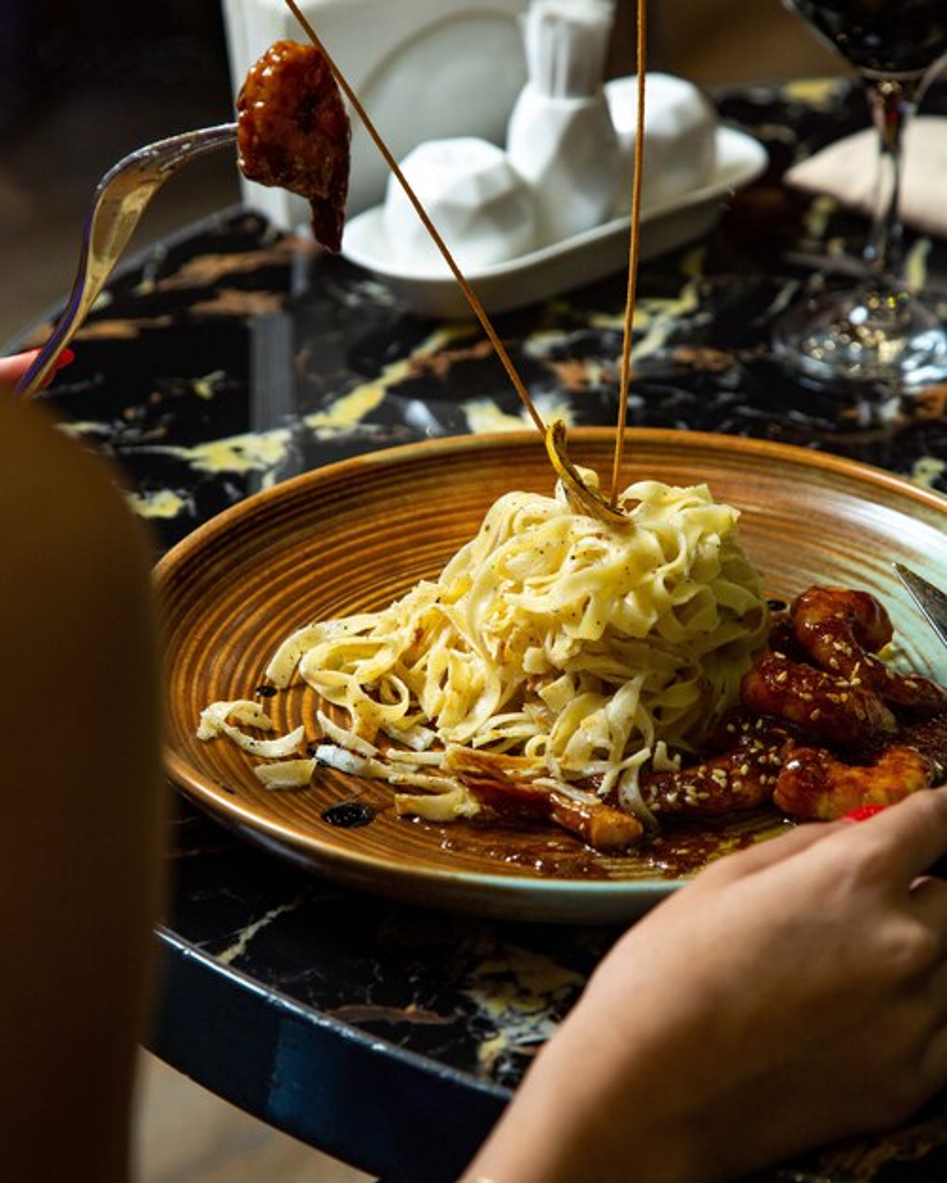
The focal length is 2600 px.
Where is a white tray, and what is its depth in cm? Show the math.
Pixel: (566, 252)
Edge pixels: (392, 286), (762, 169)
Apparent size = √((762 − 392)² + (286 − 169)²) = 388 px
Real size ≈ 18.0 cm
Distance from the camera = focal length × real size / apparent size = 2600 × 18.0 / 388 = 120.6 cm
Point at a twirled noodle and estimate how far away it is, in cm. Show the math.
Pixel: (545, 651)
Edge pixels: (265, 771), (757, 582)
Apparent size = √((757 − 265)² + (771 − 582)²) = 527 px
Real size ≈ 17.1 cm
Distance from the camera = focal length × real size / apparent size = 2600 × 17.1 / 527 = 84.4 cm
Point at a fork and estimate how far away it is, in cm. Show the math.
Pixel: (118, 229)
Edge pixels: (17, 392), (203, 127)
Apparent size = √((203 − 17)² + (392 − 127)²) = 324 px
Real size ≈ 10.5 cm
Distance from the camera = focal length × real size / apparent size = 2600 × 10.5 / 324 = 84.3 cm
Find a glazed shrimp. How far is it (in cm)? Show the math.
Pixel: (849, 781)
Edge pixels: (774, 792), (936, 768)
Apparent size = √((936 − 774)² + (792 − 768)²) = 164 px
Real size ≈ 5.0 cm
Distance from the camera = focal length × real size / apparent size = 2600 × 5.0 / 164 = 79.3 cm
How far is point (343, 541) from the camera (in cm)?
92.0
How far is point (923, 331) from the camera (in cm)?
116.0
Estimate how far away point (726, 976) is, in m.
0.68
